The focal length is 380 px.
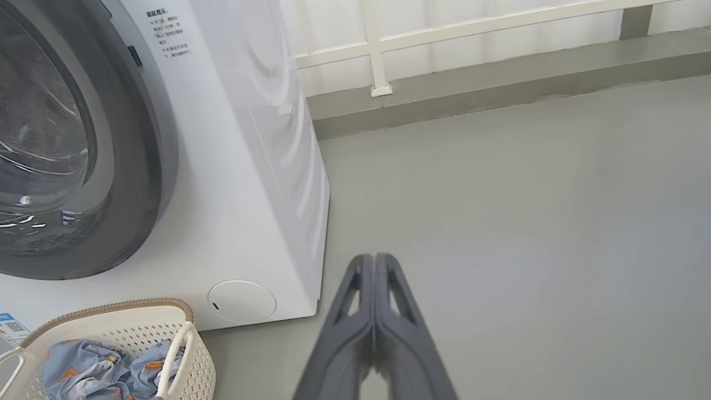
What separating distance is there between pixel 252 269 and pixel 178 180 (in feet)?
0.56

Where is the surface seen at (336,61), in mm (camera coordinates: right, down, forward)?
(-62, -436, 1212)

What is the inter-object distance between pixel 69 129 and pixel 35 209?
0.12 m

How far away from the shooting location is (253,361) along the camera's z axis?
2.011 ft

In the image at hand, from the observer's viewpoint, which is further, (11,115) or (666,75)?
(666,75)

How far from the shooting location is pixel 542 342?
538mm

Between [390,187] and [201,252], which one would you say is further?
[390,187]

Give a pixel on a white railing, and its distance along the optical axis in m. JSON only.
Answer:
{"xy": [368, 17], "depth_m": 1.160}

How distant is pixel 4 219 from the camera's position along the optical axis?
49.8 cm

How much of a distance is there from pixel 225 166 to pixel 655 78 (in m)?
1.29

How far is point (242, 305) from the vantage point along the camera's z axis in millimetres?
619

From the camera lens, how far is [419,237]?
0.78 metres

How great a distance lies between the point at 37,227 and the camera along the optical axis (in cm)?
49.3

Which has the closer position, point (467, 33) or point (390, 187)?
point (390, 187)

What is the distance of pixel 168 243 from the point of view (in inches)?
21.37

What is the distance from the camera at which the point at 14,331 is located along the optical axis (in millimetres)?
666

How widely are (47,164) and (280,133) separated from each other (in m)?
0.32

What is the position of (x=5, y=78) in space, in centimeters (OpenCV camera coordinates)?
(-42.5, -14.8, 45.6)
